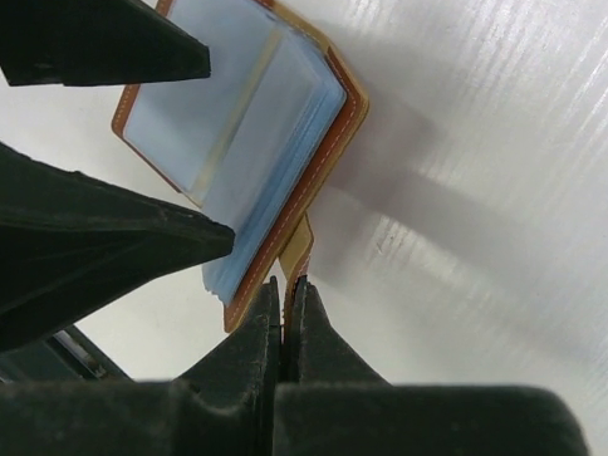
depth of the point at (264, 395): 73 millimeters
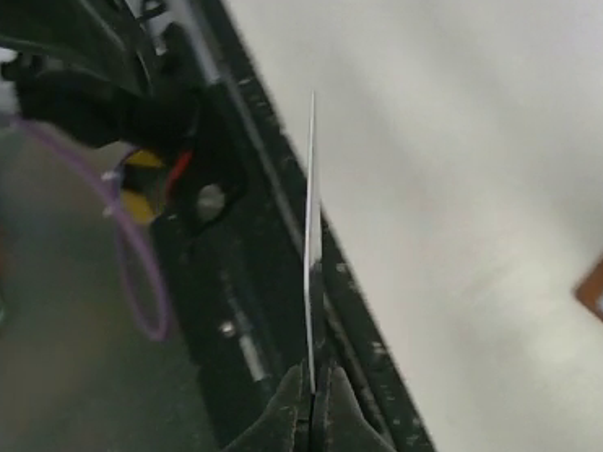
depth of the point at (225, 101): 524 millimeters
